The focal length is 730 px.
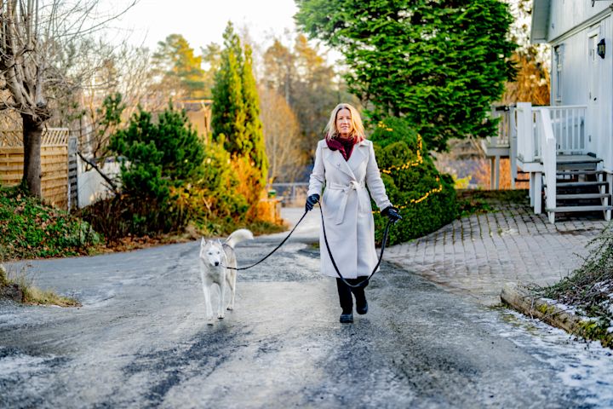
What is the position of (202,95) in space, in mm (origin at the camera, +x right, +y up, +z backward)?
(-8542, 8961, -59719)

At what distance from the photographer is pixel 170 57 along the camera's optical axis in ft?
197

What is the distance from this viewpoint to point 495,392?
4.89m

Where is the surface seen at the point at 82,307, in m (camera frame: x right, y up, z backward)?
(-2.69, -1.23, -8.73)

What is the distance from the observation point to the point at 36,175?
1711 cm

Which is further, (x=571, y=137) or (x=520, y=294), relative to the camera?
(x=571, y=137)

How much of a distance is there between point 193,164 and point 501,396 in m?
15.7

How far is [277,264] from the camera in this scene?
12164 millimetres

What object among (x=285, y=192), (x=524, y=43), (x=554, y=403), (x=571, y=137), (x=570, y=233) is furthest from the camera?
(x=285, y=192)

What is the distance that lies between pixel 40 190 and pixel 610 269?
543 inches

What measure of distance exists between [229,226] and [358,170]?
14.4m

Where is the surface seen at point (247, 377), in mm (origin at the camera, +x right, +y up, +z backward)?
(-431, -1261, -5309)

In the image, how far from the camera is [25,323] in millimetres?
7344

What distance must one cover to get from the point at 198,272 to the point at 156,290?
1.57 m

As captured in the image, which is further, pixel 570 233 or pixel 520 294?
pixel 570 233

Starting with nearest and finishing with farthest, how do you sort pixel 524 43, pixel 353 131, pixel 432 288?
pixel 353 131 < pixel 432 288 < pixel 524 43

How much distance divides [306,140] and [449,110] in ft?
115

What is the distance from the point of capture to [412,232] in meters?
14.3

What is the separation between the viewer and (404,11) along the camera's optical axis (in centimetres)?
1981

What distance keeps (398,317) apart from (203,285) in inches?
81.3

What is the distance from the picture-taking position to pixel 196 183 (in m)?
20.5

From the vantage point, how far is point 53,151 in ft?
61.5

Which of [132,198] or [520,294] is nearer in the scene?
[520,294]
